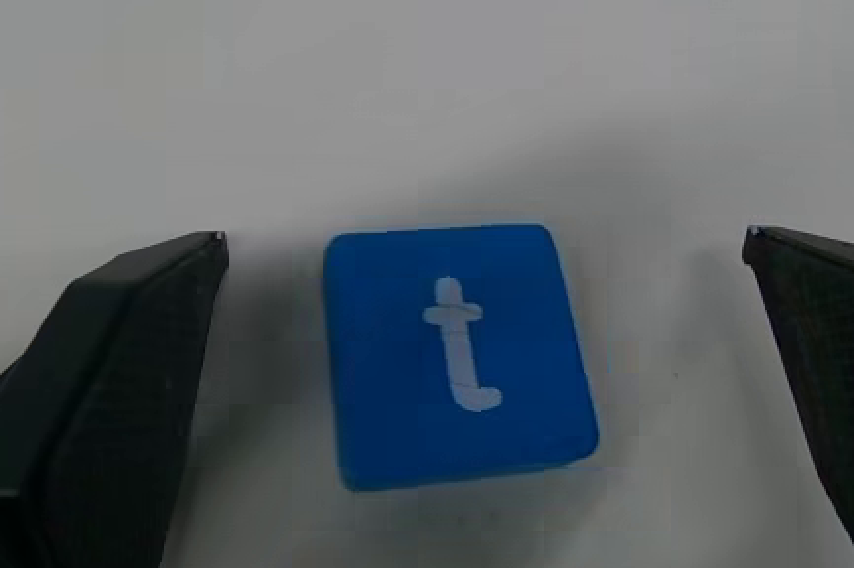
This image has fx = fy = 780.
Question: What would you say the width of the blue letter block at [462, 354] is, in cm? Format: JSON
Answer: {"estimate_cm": 3.2}

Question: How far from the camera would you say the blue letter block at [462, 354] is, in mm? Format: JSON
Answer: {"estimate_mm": 100}

